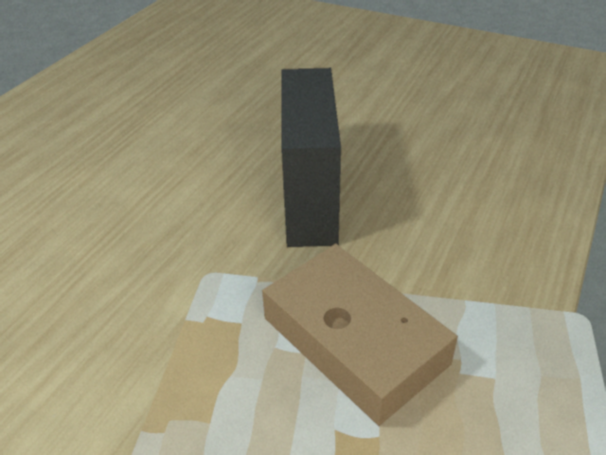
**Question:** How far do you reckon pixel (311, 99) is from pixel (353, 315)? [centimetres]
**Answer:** Approx. 20.5cm.

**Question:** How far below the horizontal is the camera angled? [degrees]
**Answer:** Approx. 42°.

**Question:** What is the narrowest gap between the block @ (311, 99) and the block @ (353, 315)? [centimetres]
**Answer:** Approx. 3.4cm.

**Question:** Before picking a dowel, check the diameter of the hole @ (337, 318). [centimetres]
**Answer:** Approx. 2.1cm.

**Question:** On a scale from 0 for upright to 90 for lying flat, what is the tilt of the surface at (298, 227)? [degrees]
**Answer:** Approx. 0°.

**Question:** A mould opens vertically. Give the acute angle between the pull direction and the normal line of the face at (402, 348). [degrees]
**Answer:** Approx. 0°.

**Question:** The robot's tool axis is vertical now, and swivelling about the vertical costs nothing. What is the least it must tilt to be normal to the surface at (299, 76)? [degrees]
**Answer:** Approx. 0°.

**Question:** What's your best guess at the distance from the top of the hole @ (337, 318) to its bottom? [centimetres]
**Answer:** Approx. 1.2cm.

